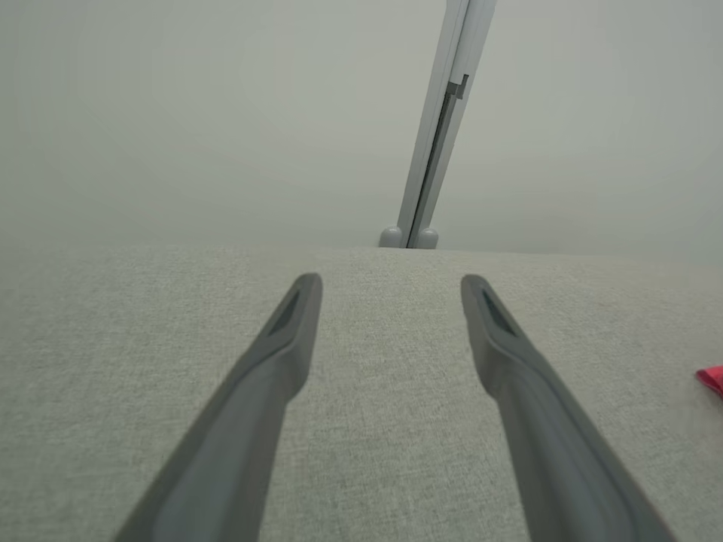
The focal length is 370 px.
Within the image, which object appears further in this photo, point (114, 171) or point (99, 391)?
point (114, 171)

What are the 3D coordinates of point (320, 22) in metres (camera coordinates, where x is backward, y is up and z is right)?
(-0.456, 0.313, -0.052)

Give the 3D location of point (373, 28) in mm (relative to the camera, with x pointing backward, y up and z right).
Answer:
(-468, 316, 16)

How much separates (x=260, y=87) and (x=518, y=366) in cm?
52.2

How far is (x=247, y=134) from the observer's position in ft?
1.72

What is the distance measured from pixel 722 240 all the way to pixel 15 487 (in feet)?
4.04

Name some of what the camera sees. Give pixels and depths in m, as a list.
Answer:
- grey metal post (442, 120): 0.566 m

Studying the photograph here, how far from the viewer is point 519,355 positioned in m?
0.07

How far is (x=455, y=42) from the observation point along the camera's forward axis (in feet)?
1.61

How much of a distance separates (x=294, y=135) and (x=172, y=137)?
0.522 feet

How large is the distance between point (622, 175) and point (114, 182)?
85.6 centimetres

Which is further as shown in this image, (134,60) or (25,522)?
(134,60)

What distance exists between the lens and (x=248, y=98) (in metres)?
0.50

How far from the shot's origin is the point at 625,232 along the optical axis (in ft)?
2.43

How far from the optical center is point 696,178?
683 millimetres

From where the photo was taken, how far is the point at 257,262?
30.9cm

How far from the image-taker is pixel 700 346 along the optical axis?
27.0cm

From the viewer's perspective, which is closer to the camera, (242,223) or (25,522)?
(25,522)
